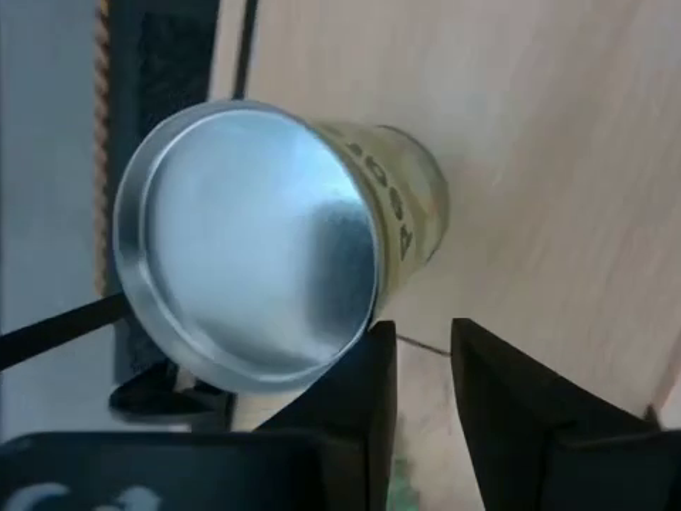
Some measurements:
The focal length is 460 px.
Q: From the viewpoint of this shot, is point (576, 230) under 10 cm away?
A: Nope.
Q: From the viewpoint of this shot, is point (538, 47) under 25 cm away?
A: Yep.
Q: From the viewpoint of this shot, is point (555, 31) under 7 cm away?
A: Nope.
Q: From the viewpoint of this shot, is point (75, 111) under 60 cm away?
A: Nope.
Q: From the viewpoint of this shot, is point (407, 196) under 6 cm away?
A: Nope.
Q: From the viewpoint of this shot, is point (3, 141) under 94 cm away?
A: Nope.
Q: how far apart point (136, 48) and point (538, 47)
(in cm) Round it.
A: 56
